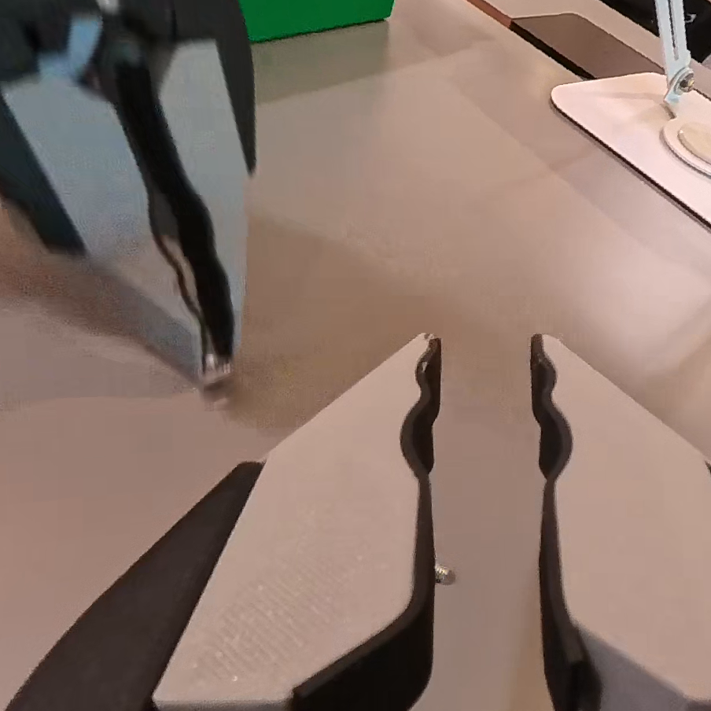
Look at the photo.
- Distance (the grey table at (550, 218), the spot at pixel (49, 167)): 26.0 cm
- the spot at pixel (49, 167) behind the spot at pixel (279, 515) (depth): 9.5 cm
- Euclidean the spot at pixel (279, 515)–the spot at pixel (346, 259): 23.2 cm
